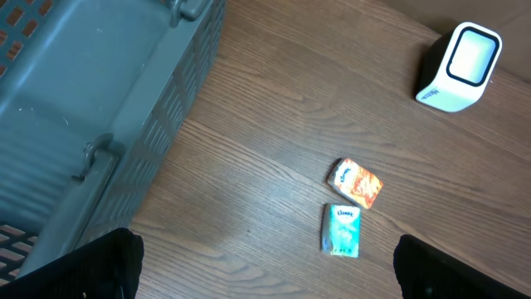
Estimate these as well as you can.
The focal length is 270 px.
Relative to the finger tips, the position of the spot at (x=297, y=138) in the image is higher.
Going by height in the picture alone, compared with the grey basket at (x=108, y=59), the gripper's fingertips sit lower.
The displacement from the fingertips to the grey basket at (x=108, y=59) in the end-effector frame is 23.4 cm to the left, 1.9 cm up and 34.1 cm forward.
